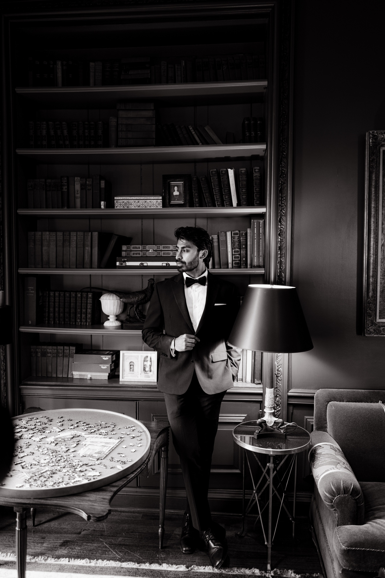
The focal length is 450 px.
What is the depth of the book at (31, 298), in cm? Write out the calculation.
Endpoints: (30, 276), (30, 325)
Physical span ≈ 33.1 cm
Span in the image = 325 - 276 = 49 px
Depth = focal length * physical span / span in the image = 450 * 33.1 / 49 = 304.0 cm
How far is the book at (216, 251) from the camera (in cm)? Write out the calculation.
Endpoints: (214, 235), (216, 268)
Physical span ≈ 21.4 cm
Span in the image = sqrt((216 - 214)^2 + (268 - 235)^2) = 33 px
Depth = focal length * physical span / span in the image = 450 * 21.4 / 33 = 291.8 cm
